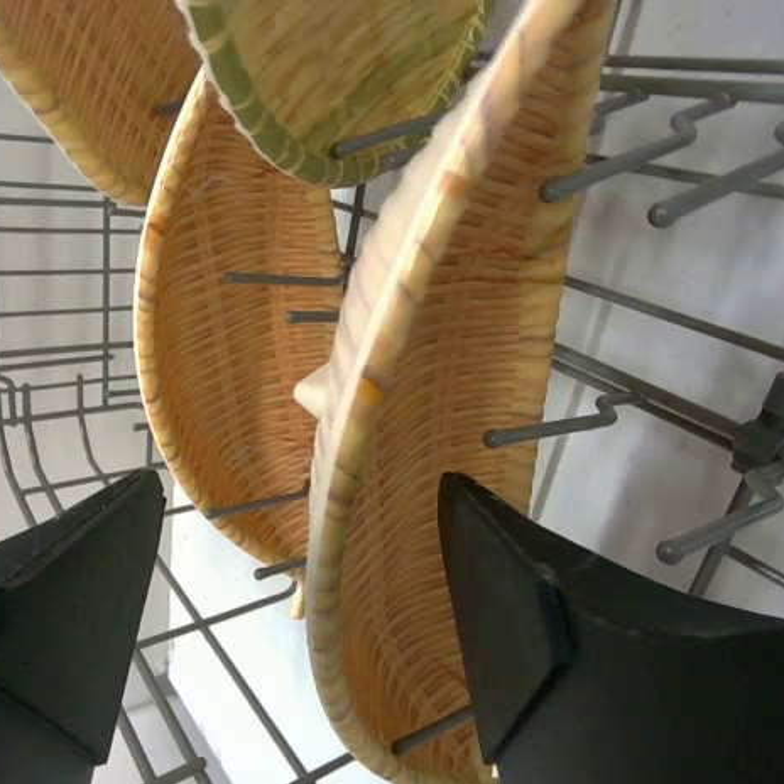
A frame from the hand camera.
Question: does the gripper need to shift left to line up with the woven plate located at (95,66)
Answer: Yes.

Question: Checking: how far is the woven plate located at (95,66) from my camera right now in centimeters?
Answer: 23.5 cm, roughly.

